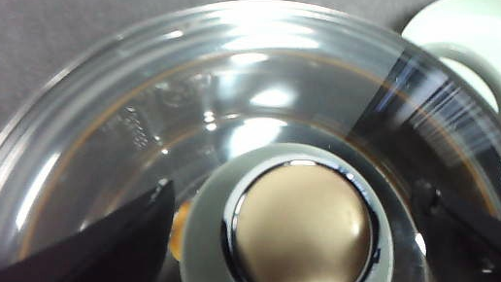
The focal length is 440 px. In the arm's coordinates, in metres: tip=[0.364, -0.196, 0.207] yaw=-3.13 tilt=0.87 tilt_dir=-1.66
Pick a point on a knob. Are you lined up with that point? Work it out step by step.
Knob: at (305, 234)
Where the gripper would land, going straight down: (294, 193)
Offset right in the image ≈ 0.003 m
Offset up in the image ≈ -0.013 m
Image right, in the arm's axes = (cos(yaw), sin(yaw)) = (cos(-3.13), sin(-3.13)) = (-1.000, -0.012)
Image up, in the arm's axes = (-sin(yaw), cos(yaw)) = (0.012, -1.000)
Move = offset right * image right + offset up * image up = 0.003 * (-1.000, -0.012) + (-0.013) * (0.012, -1.000) = (-0.003, 0.013) m
New position = tip + move = (0.364, -0.196) + (-0.003, 0.013) = (0.361, -0.183) m
Length of the move = sqrt((-0.003)^2 + 0.013^2) = 0.013 m
Lined up (within 0.02 m)? 0.013 < 0.02, so yes
